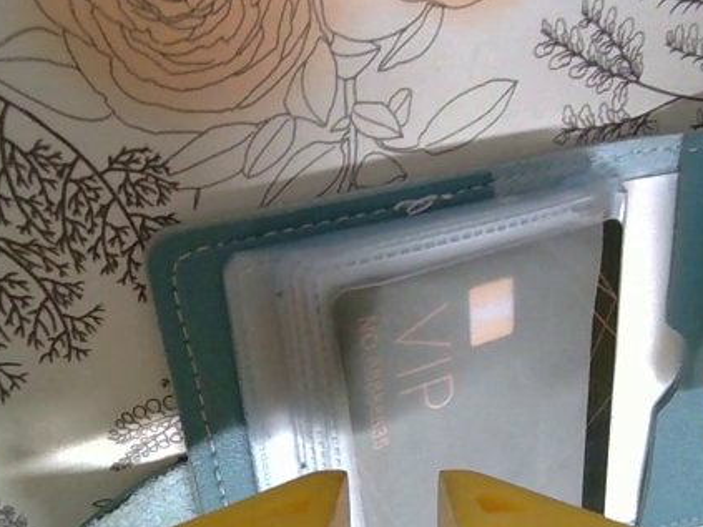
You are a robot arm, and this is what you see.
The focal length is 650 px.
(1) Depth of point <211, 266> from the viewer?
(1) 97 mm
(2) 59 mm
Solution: (1)
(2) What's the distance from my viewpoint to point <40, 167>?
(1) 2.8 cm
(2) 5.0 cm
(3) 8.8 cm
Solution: (3)
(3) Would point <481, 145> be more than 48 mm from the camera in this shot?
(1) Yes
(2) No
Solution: (1)
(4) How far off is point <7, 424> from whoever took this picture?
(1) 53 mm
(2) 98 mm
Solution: (2)
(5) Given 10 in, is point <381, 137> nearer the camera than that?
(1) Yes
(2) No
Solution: (1)
